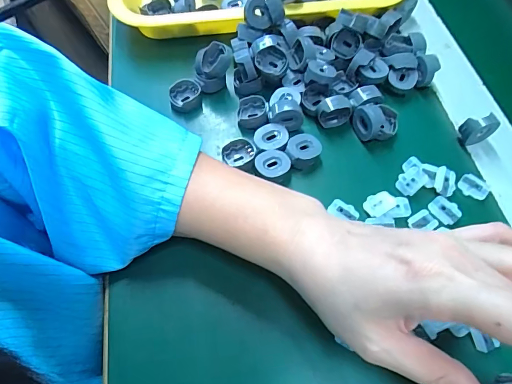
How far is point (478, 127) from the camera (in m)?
0.299
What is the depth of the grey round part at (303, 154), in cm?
30.4
